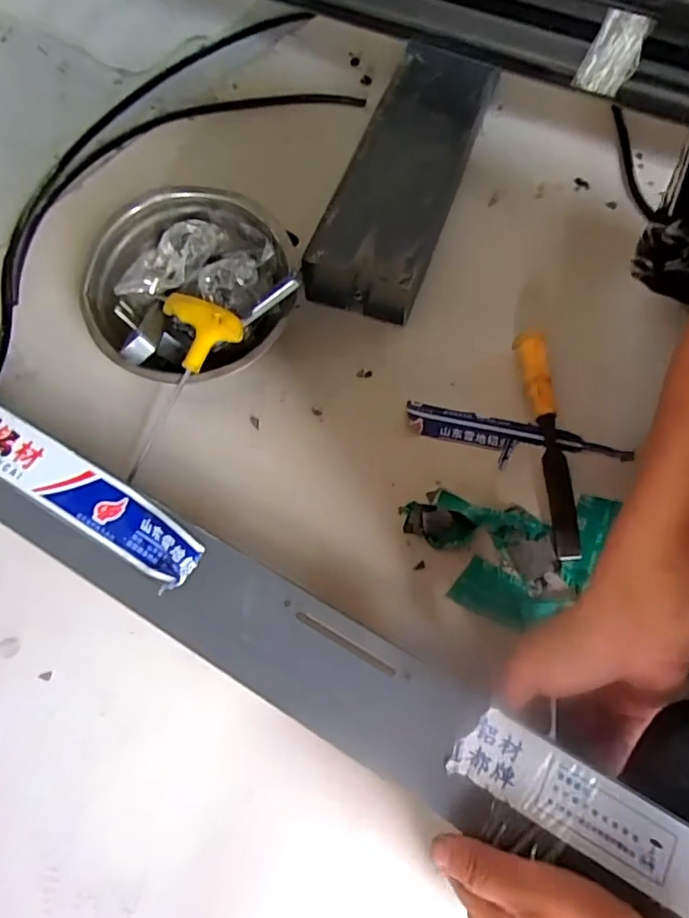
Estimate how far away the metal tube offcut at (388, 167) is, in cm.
57.6
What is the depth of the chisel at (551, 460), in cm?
47.4
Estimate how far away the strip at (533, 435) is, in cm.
48.3
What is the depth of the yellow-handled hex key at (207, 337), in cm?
47.9
